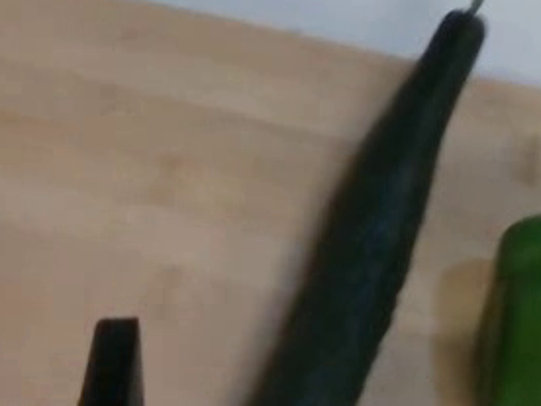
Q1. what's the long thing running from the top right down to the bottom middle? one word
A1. Cucumber

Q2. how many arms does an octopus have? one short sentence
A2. An octopus has eight arms.

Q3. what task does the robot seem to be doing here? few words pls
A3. Probably picking up a vegetable

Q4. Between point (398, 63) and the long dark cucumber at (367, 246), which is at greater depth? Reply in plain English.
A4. Point (398, 63) lies farther out.

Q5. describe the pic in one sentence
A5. A long dark green cucumber lies on a light wooden surface, with a bright green object at the right edge and a dark gripper finger at the bottom left.

